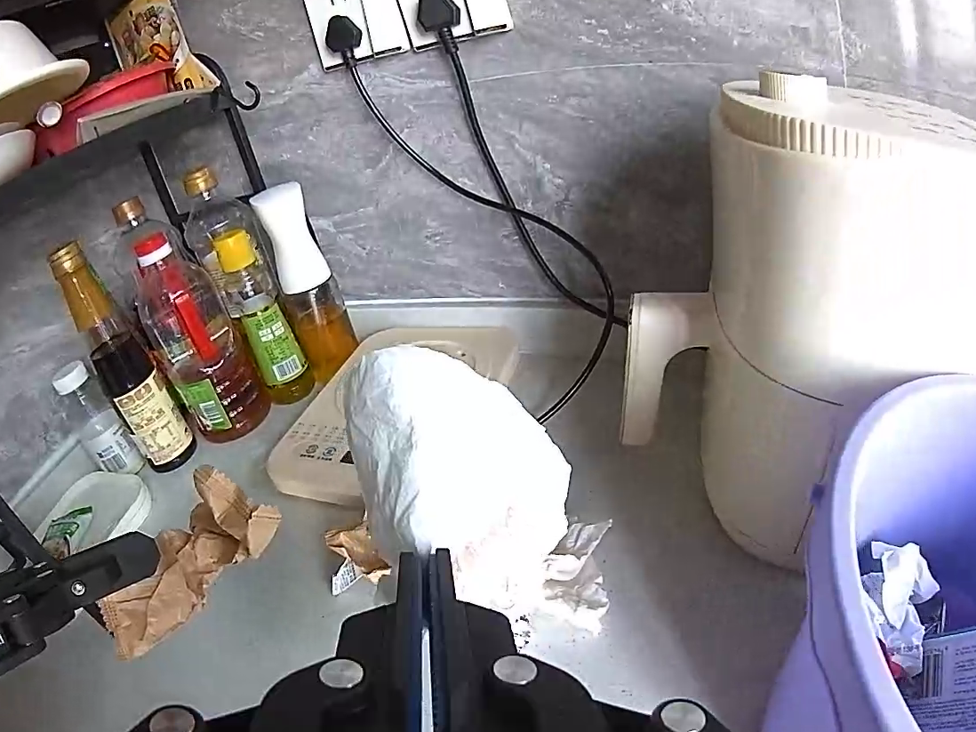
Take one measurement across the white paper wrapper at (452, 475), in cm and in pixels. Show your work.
Physical size ≈ 7.2 cm
Edges: (347, 425), (566, 529)
Apparent size = √((566 - 347)² + (529 - 425)²) = 242 px
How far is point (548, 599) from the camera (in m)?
0.300
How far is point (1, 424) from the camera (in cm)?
44.7
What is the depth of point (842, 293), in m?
0.166
